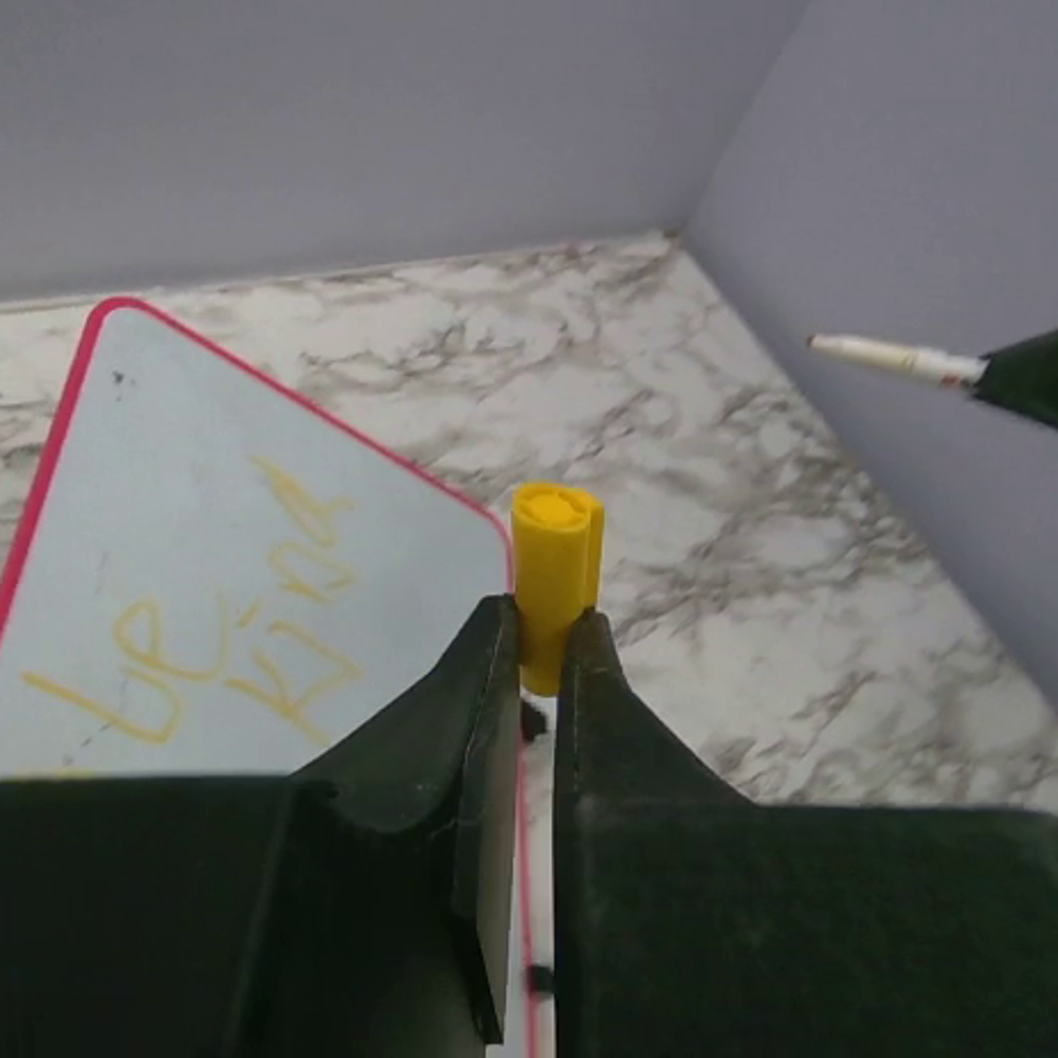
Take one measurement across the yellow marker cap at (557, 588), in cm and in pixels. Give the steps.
Physical span ≈ 1.2 cm
Edges: (516, 588), (596, 588)
Apparent span = 596 - 516 = 80 px
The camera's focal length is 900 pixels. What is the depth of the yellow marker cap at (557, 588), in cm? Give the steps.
Distance = focal length * physical span / apparent span = 900 * 1.2 / 80 = 13.5 cm
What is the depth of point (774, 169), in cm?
89.2
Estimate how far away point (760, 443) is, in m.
0.835
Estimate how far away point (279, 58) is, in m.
0.587
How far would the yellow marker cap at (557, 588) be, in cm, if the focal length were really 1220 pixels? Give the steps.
Distance = focal length * physical span / apparent span = 1220 * 1.2 / 80 = 18.3 cm
